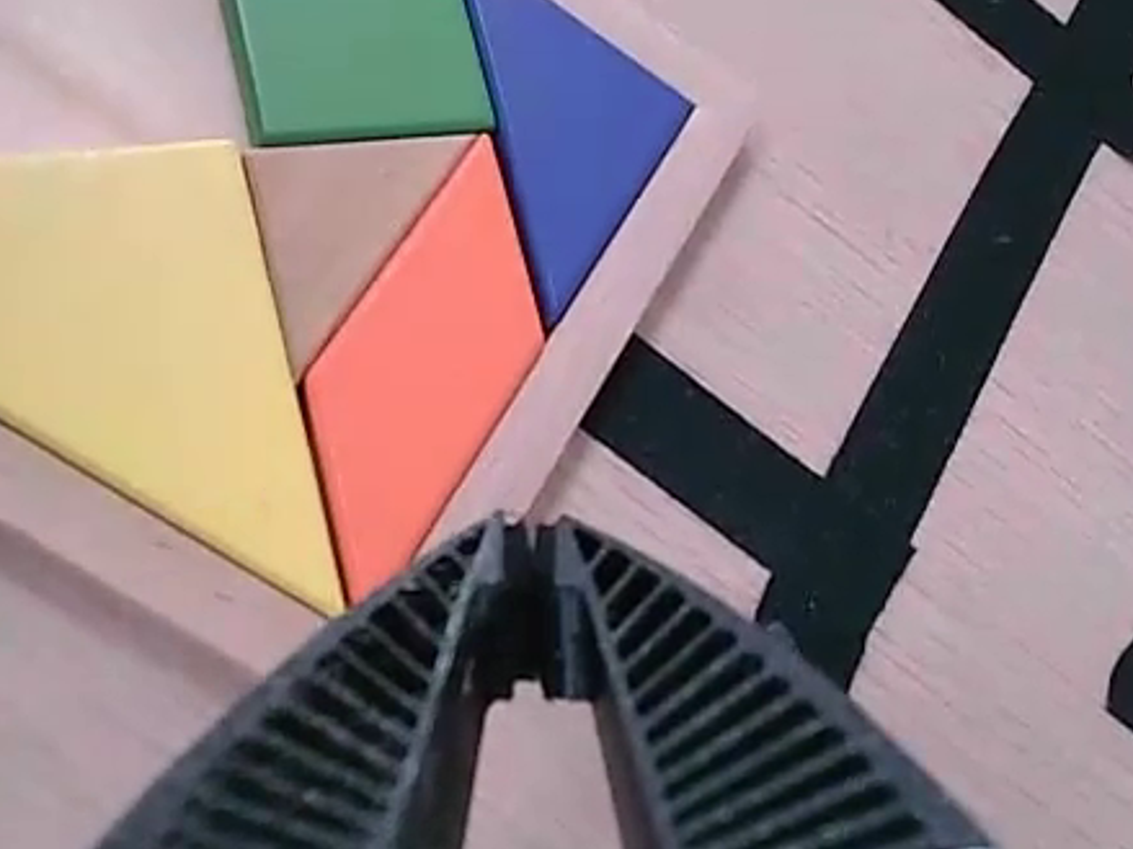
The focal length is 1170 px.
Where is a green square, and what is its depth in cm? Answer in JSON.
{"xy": [347, 24], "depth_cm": 17.8}
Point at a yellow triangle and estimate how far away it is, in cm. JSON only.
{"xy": [83, 295], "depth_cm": 15.2}
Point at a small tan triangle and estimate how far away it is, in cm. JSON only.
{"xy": [336, 205], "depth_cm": 16.8}
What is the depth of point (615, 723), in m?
0.101
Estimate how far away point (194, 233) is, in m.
0.160
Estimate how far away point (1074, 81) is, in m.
0.243
